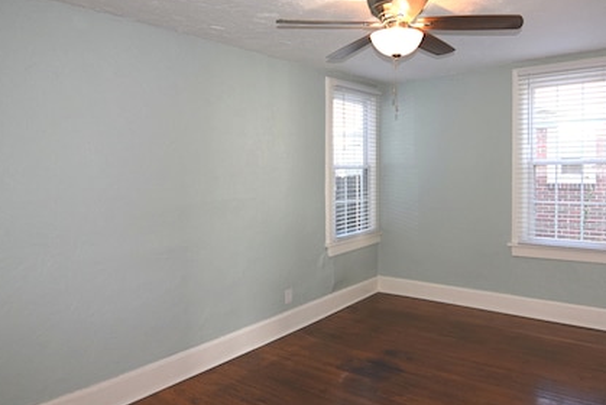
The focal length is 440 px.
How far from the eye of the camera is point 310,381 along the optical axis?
306cm

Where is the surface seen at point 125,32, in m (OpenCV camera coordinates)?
(-1.09, -1.07, 2.90)

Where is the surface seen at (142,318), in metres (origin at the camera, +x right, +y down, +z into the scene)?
(-1.03, 0.76, 3.05)

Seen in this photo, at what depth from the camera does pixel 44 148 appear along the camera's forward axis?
261 centimetres

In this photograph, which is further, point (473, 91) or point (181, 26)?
point (473, 91)

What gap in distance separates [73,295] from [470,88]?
380 cm

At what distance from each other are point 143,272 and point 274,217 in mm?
1205

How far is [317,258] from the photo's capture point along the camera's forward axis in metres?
4.31

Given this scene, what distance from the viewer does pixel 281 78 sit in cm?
386

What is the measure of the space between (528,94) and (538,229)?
129cm

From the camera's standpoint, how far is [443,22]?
82.2 inches

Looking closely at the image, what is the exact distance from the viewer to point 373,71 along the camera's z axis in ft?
14.2

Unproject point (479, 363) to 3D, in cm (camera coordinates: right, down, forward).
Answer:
(132, 120, 313)

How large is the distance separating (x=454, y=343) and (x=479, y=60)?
8.24ft

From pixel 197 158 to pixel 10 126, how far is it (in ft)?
3.64

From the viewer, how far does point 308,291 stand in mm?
4225

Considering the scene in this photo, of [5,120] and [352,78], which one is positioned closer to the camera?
[5,120]

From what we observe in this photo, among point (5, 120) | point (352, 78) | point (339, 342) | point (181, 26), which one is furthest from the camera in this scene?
point (352, 78)

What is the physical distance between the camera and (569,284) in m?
3.77

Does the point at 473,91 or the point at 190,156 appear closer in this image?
the point at 190,156

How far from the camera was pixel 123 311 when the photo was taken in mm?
2950

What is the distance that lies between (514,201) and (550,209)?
0.33m

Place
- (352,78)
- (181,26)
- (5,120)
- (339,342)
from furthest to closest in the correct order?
1. (352,78)
2. (339,342)
3. (181,26)
4. (5,120)
